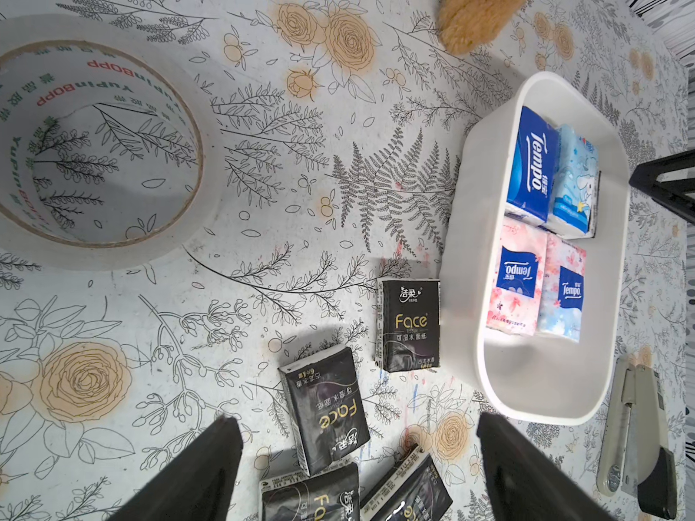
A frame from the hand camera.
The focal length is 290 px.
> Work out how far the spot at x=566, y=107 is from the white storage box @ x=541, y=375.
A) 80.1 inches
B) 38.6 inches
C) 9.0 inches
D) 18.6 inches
C) 9.0 inches
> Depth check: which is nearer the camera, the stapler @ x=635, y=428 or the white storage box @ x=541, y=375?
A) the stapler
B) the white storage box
B) the white storage box
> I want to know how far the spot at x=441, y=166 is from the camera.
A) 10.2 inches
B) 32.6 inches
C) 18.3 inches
A) 10.2 inches
